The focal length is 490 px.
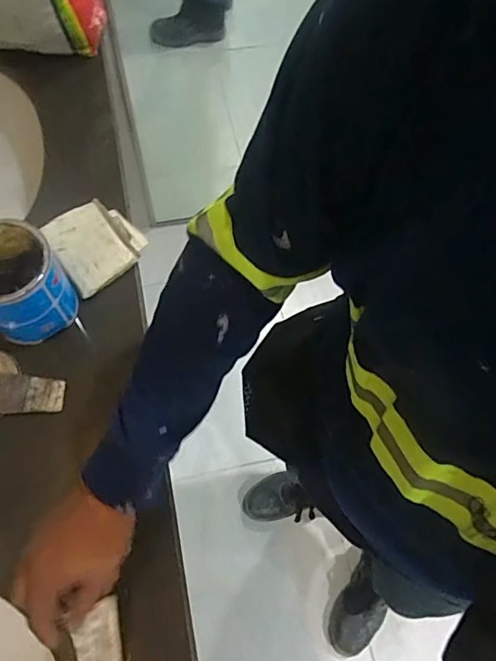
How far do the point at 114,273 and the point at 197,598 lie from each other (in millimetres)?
979

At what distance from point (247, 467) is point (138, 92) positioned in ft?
5.419

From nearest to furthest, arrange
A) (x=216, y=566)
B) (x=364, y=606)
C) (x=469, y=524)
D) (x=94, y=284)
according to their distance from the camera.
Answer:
(x=469, y=524) → (x=94, y=284) → (x=364, y=606) → (x=216, y=566)

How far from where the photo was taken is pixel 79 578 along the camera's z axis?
42.6 centimetres

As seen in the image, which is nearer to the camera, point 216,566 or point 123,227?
point 123,227

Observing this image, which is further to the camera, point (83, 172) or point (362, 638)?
point (362, 638)

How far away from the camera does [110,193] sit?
1.159 meters

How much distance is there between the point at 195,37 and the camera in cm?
210.8

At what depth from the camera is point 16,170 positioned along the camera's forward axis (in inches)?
38.72

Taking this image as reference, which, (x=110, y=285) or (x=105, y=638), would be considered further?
(x=110, y=285)

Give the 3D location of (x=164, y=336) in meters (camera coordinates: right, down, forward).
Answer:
(-0.074, 0.005, 0.434)

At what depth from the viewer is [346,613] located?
1.195m

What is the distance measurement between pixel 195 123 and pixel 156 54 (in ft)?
1.169

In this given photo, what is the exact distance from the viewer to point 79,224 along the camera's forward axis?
27.44 inches

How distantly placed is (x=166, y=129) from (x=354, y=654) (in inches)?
83.38

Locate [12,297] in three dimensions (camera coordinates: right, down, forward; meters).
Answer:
(-0.257, -0.037, 0.535)

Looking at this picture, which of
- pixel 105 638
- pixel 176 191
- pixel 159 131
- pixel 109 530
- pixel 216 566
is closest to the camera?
pixel 109 530

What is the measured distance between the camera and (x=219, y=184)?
5.822 ft

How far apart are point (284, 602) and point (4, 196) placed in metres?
1.188

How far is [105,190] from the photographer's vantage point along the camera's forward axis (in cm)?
114.5

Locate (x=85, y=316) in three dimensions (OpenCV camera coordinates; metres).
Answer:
(-0.219, -0.019, 0.661)

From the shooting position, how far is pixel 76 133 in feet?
3.169

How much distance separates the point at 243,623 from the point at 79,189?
113.5cm
